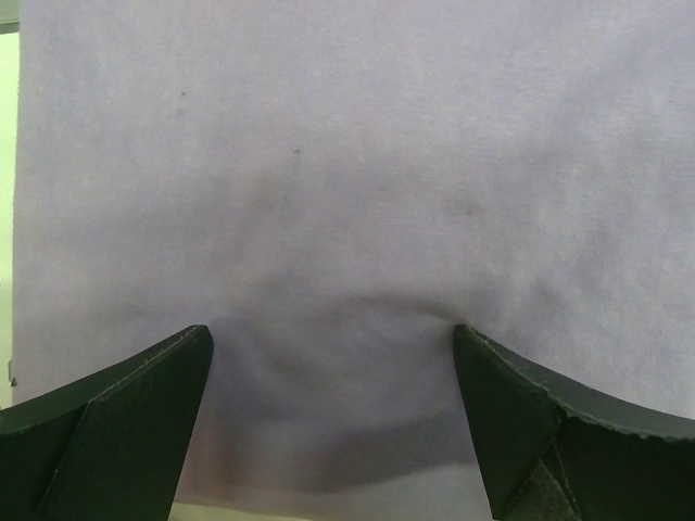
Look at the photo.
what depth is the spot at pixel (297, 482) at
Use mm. 166
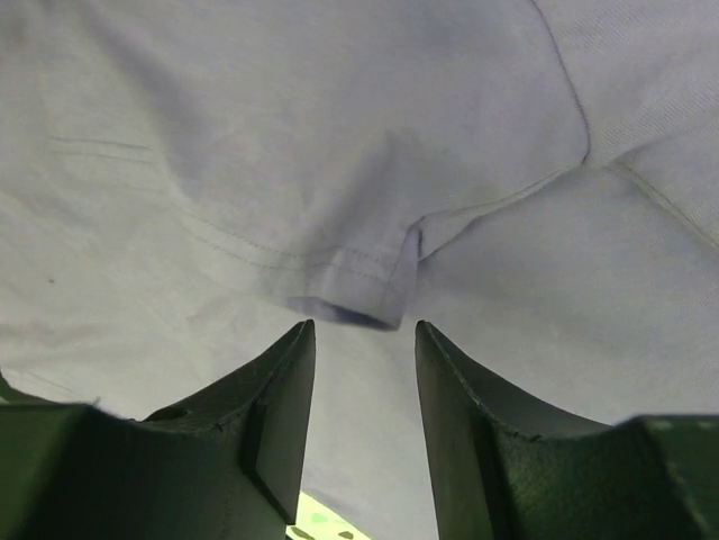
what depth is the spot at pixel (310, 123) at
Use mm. 151
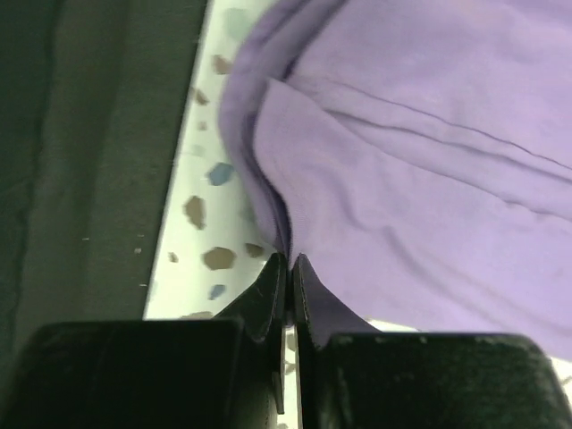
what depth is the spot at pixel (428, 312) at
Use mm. 236
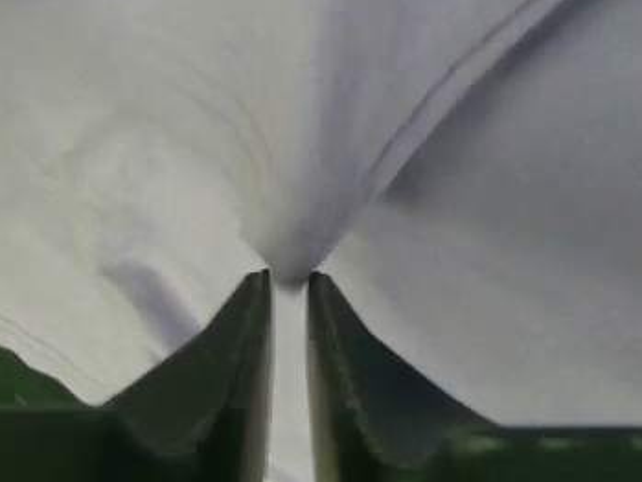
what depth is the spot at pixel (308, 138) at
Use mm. 161
